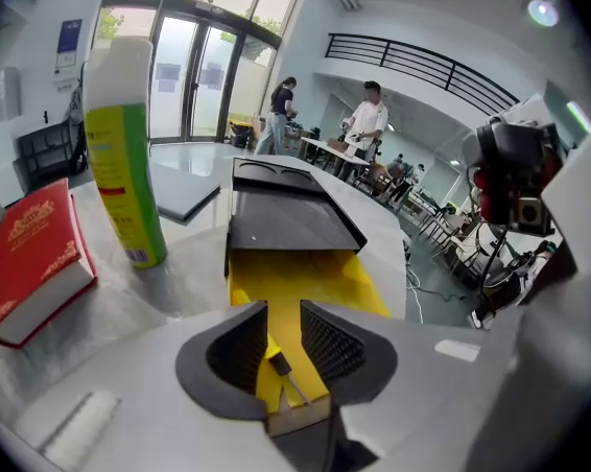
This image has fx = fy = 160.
The range from the camera to the yellow box at (298, 275) is 24.0 cm.
The surface at (369, 280) sits 21.9 cm from the camera.
From the look of it, the surface at (414, 253) is 199.1 cm from the camera.
The surface at (383, 238) lies at a distance from the surface at (155, 144) of about 358.1 cm.
The distance of the surface at (192, 134) from the yellow box at (298, 275) is about 360.5 cm.
As the crow flies, the surface at (414, 253) to the surface at (194, 146) is 413.5 cm.
The surface at (139, 221) appears at a camera distance of 11.0 cm.
The Euclidean distance from the surface at (369, 280) to the surface at (139, 221) measures 29.0 cm.
